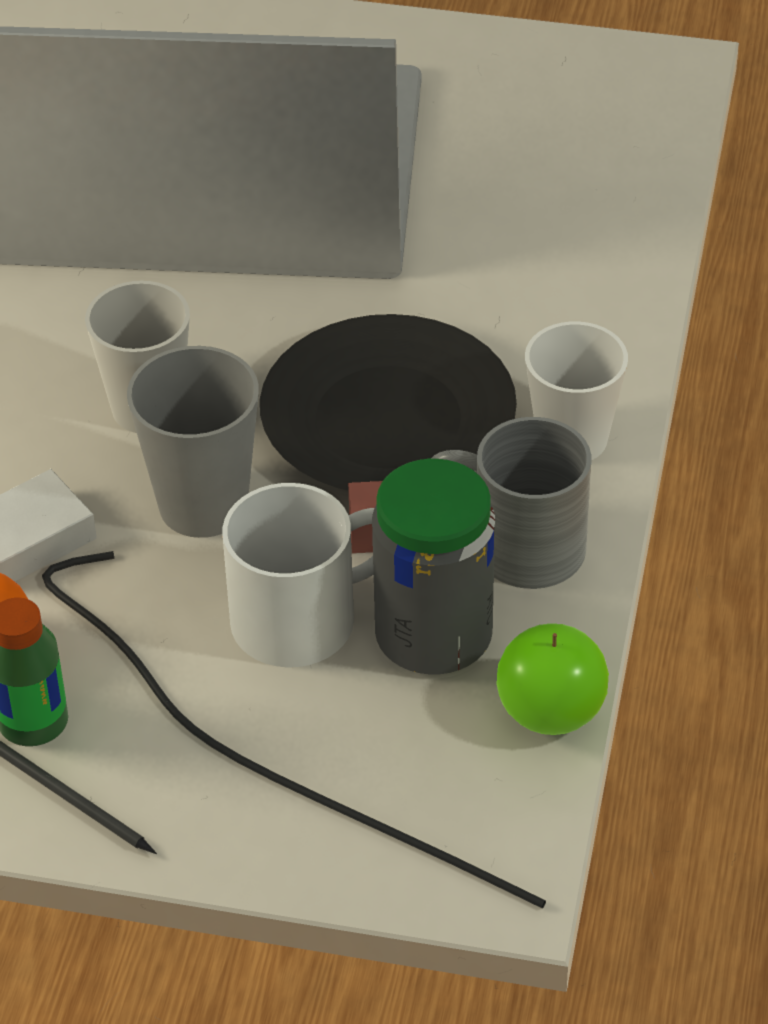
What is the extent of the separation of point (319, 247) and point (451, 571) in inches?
15.34

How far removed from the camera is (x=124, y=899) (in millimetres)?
1596

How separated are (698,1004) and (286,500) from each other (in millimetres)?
1029

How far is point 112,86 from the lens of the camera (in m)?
1.822

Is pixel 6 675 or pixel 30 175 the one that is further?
pixel 30 175

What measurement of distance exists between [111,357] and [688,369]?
1447 mm

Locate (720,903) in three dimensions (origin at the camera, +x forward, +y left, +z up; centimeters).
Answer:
(262.7, -32.6, -38.0)

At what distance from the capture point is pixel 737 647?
284.8 centimetres

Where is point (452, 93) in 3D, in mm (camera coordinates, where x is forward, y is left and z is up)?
(2101, -53, 325)

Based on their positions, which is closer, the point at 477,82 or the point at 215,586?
the point at 215,586

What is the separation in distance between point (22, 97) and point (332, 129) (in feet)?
0.693

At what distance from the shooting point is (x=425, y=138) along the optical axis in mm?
2064

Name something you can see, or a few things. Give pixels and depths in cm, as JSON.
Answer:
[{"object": "laptop", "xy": [205, 152], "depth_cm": 186.5}, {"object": "mug", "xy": [534, 523], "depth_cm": 170.4}]

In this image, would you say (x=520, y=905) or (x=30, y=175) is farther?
(x=30, y=175)

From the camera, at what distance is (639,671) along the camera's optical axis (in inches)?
111.32

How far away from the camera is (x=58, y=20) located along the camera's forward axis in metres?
2.173

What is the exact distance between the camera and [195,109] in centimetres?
183.4

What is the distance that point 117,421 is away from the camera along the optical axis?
1856 mm
